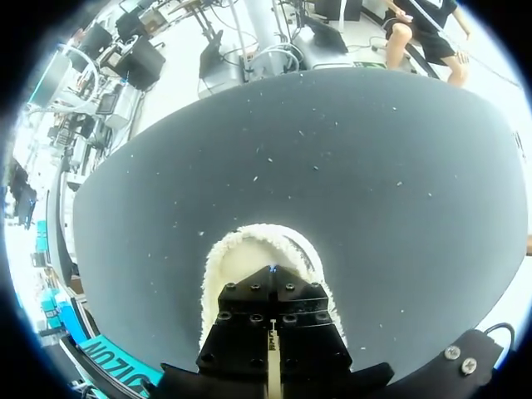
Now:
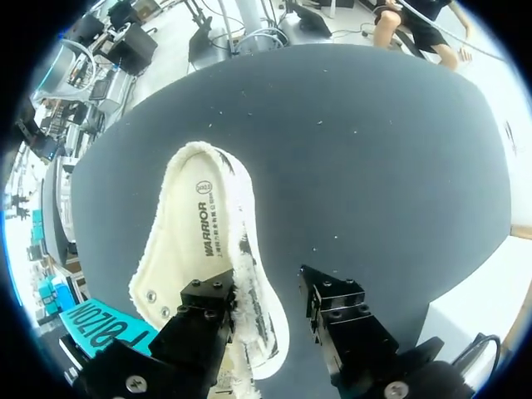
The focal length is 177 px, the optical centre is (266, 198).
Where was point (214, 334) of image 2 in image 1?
on the gripper
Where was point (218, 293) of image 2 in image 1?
on the gripper
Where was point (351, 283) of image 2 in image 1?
on the gripper
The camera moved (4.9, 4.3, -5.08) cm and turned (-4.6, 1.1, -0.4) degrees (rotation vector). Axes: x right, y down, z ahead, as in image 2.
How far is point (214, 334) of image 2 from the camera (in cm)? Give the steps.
Match in image 1: it moves with the camera, so can't triangulate
Depth: about 5.2 cm
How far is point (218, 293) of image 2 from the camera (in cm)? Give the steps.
Match in image 1: it moves with the camera, so can't triangulate
Depth: about 7.3 cm
